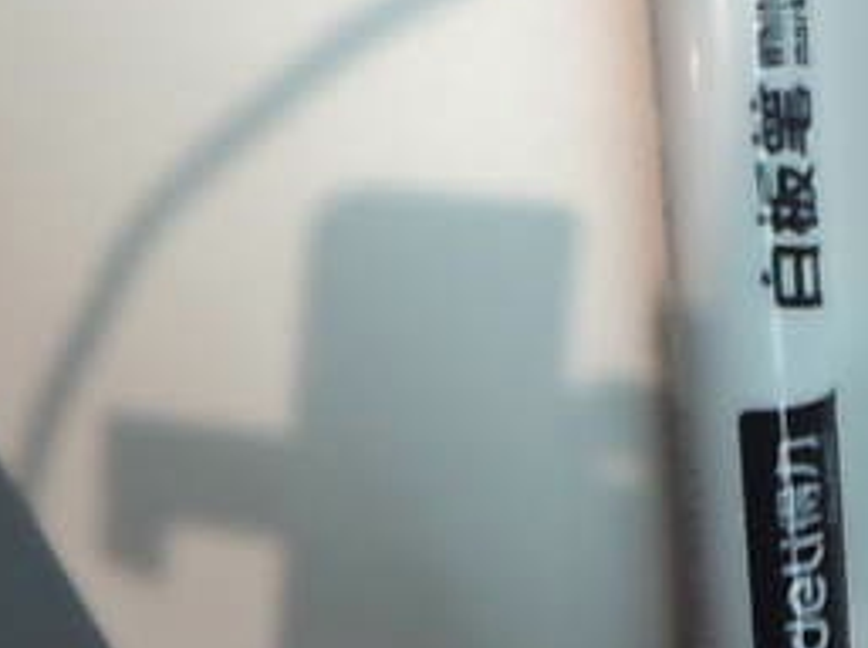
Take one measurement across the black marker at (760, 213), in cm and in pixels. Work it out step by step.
True span ~ 1.4 cm
Edges: (663, 218), (821, 210)
Span in pixels = sqrt((821 - 663)**2 + (218 - 210)**2) = 158 px
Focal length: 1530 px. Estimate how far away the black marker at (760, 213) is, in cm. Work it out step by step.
Depth = focal length * true span / span in pixels = 1530 * 1.4 / 158 = 13.6 cm
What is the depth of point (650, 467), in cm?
16.1
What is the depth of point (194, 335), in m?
0.176
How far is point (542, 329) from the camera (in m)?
0.162
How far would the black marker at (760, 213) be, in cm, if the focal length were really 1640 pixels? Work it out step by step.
Depth = focal length * true span / span in pixels = 1640 * 1.4 / 158 = 14.5 cm
